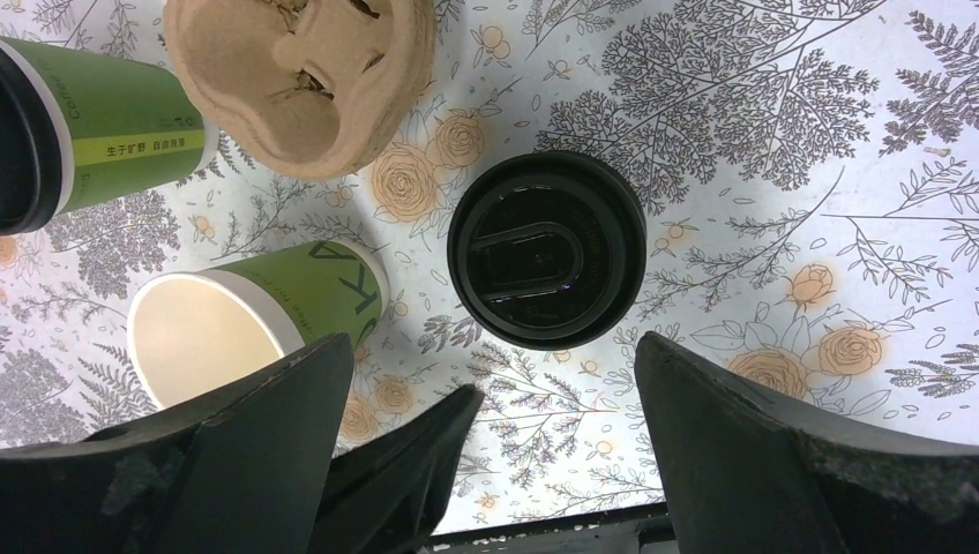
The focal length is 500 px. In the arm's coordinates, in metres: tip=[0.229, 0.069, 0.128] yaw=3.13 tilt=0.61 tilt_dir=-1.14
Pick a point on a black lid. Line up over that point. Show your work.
Black lid: at (548, 222)
Spot straight below the gripper: (542, 271)
Error right in the image ~ 0.002 m
Error up in the image ~ 0.022 m
Image right, in the arm's axes = (cos(yaw), sin(yaw)) = (cos(3.13), sin(3.13)) = (-1.000, 0.012)
Image up, in the arm's axes = (-sin(yaw), cos(yaw)) = (-0.012, -1.000)
Move = error right * image right + error up * image up = 0.002 * (-1.000, 0.012) + 0.022 * (-0.012, -1.000) = (-0.002, -0.022) m
Target = tip + move = (0.229, 0.069) + (-0.002, -0.022) = (0.227, 0.047) m
Length of the move = sqrt((-0.002)**2 + (-0.022)**2) = 0.022 m
Lined up before the move (within 0.02 m)? 0.022 >= 0.02, so no
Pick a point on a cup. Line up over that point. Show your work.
Cup: at (222, 317)
Spot straight below the gripper: (542, 271)
Error right in the image ~ -0.122 m
Error up in the image ~ -0.012 m
Image right, in the arm's axes = (cos(yaw), sin(yaw)) = (cos(3.13), sin(3.13)) = (-1.000, 0.012)
Image up, in the arm's axes = (-sin(yaw), cos(yaw)) = (-0.012, -1.000)
Move = error right * image right + error up * image up = -0.122 * (-1.000, 0.012) + (-0.012) * (-0.012, -1.000) = (0.122, 0.011) m
Target = tip + move = (0.229, 0.069) + (0.122, 0.011) = (0.351, 0.080) m
Length of the move = sqrt(0.122**2 + 0.011**2) = 0.122 m
Lined up before the move (within 0.02 m)? 0.122 >= 0.02, so no
